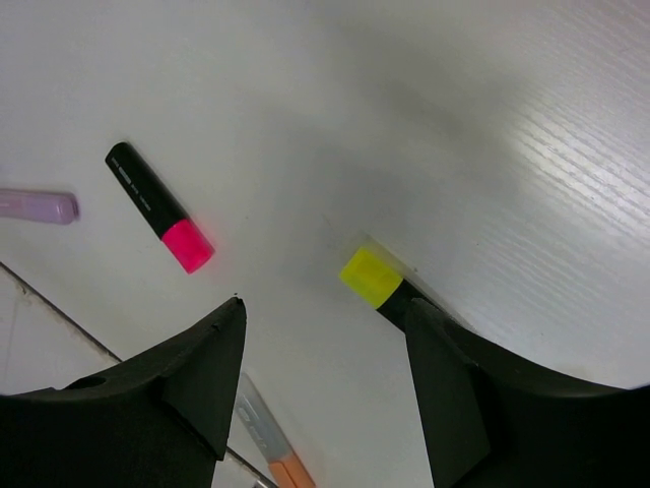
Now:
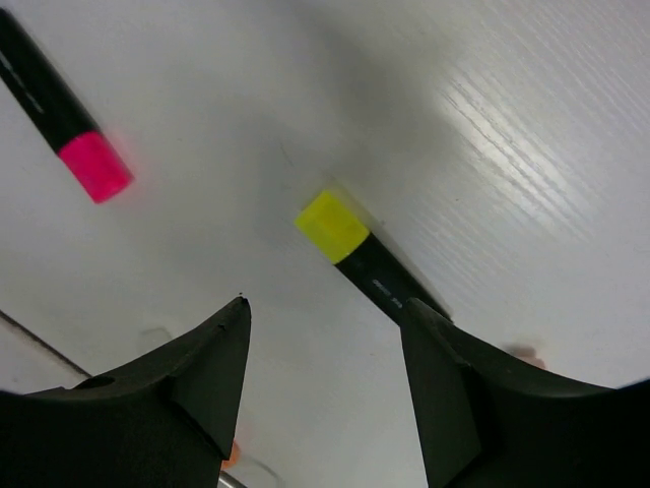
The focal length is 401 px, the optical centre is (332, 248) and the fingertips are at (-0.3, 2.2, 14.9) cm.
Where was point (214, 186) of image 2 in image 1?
[274, 252]
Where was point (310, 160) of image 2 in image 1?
[347, 223]
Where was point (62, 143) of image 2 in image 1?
[164, 231]
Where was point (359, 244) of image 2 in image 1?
[394, 290]
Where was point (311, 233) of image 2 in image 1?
[353, 284]
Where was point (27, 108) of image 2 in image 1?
[141, 208]
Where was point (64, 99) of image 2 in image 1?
[164, 198]
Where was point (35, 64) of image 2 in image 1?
[145, 177]
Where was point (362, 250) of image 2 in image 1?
[397, 294]
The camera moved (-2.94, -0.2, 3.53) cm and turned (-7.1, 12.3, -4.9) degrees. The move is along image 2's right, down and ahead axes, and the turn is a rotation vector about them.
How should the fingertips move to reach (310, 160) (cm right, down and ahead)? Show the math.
Same point in image 1: (347, 223)
Lens distortion: small
Without the rotation = (347, 223) rotated by (7.1, -12.3, 4.9) degrees = (264, 169)
Shift in x = 264 - 310 = -46 px
Pixels from centre = 264 - 332 = -68 px
Depth = (focal length * move right - pixels from centre * move ahead) / shift = (401 * (-2.94) - (-68) * 3.53) / (-46) = (-1178.94 - (-240.04)) / (-46) = -938.9 / (-46) = 20.4 cm
Right of the camera = (x - centre x) * depth / focal length = (310 - 332) * 20.4 / 401 = -1.1 cm
Down from the camera = (y - centre y) * depth / focal length = (160 - 248) * 20.4 / 401 = -4.5 cm
Offset = (right, down, depth) - fingertips = (-1.1, -4.5, 20.4) - (-0.3, 2.2, 14.9) = (-0.8, -6.7, 5.5) cm
Between the fingers? no
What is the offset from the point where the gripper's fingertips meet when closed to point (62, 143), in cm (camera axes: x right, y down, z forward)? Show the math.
Same point in image 1: (164, 231)
Lens distortion: small, but the shift is too small to rely on once the turn is undone
Depth ≈ 21.1 cm
Right of the camera ≈ -14.4 cm
Down from the camera ≈ -5.6 cm
Offset = (right, down, depth) - fingertips = (-14.4, -5.6, 21.1) - (-0.3, 2.2, 14.9) = (-14.1, -7.8, 6.2) cm
Between the fingers? no
